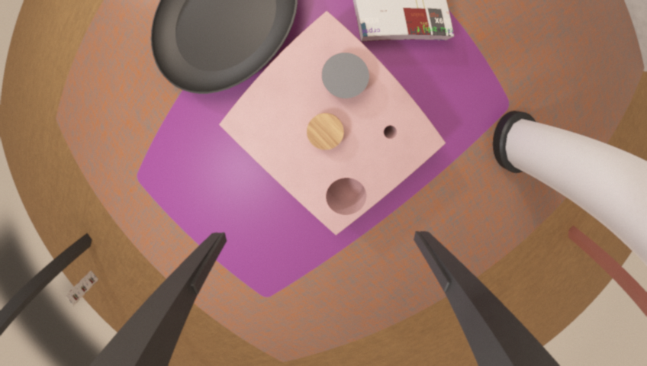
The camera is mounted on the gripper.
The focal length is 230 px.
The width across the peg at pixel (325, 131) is 3.5cm.
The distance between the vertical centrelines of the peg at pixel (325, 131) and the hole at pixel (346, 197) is 7.4cm.
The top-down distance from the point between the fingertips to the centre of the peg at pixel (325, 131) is 3.1cm.
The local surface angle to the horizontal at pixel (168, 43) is 26°.
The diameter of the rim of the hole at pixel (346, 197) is 4.4cm.
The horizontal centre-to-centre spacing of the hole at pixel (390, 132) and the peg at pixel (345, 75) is 7.0cm.
